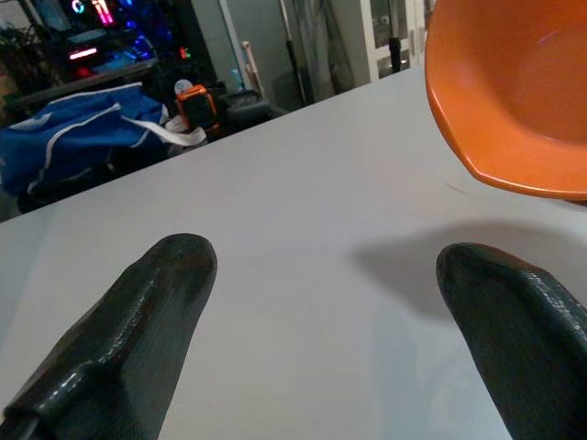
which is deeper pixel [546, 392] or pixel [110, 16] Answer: pixel [110, 16]
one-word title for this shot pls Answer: Workbench
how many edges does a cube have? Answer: A cube has 12 edges.
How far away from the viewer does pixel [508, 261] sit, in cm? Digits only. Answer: 7.9
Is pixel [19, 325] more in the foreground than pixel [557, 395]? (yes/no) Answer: no
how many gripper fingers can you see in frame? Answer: Two fingers
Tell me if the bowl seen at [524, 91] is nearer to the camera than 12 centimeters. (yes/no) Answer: no
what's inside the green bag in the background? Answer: The bag in the background is blue with white trim, not green, and its contents can't be seen.
